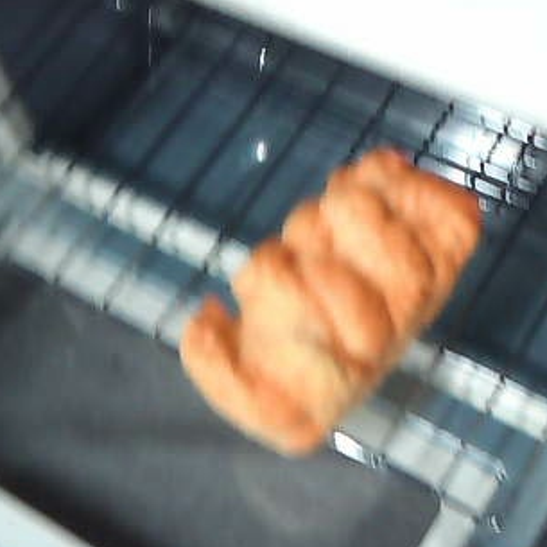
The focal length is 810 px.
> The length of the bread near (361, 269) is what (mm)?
Around 100 millimeters
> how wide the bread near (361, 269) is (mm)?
Around 54 millimeters
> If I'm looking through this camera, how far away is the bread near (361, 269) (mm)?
Around 248 millimeters
